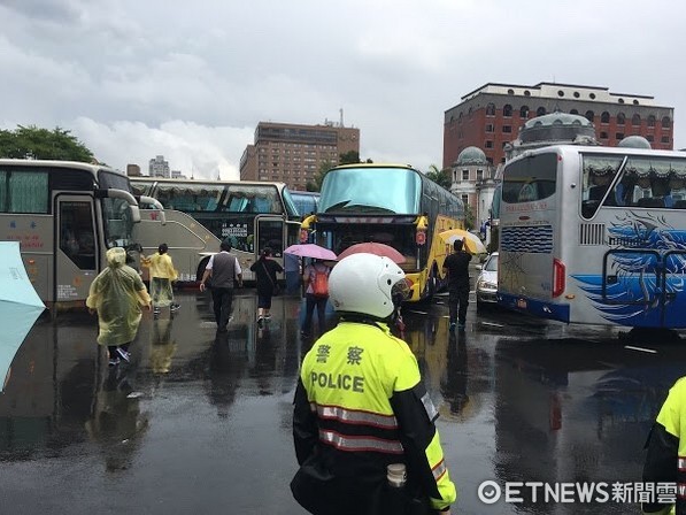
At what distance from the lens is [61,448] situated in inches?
224

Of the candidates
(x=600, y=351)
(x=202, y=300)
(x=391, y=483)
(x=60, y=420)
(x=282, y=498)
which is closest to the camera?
(x=391, y=483)

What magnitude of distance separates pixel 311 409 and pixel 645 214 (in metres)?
10.1

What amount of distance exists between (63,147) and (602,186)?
42352 mm

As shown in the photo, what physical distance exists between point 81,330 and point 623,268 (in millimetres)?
10345

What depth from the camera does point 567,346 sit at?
1138cm

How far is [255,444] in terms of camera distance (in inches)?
230

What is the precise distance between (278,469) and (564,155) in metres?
7.98

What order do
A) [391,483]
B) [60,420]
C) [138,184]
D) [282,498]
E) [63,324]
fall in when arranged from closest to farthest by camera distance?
1. [391,483]
2. [282,498]
3. [60,420]
4. [63,324]
5. [138,184]

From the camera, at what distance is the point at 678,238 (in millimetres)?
11052

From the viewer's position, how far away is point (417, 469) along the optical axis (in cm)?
242

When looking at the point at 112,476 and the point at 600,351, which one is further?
the point at 600,351

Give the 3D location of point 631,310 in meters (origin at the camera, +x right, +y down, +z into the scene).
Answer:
(5.16, 0.96, 11.08)

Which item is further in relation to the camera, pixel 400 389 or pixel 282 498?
pixel 282 498

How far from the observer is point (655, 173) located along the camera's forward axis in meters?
11.1

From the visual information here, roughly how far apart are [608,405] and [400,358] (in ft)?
19.4

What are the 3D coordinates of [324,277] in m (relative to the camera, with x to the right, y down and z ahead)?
(-0.35, 0.38, 11.69)

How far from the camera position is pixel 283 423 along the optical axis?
21.3ft

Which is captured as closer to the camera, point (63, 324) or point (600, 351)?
point (600, 351)

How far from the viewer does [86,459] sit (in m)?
5.42

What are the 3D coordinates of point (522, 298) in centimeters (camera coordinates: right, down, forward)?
(355, 81, 1229)

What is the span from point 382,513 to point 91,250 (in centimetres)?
1293

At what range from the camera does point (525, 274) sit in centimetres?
1214
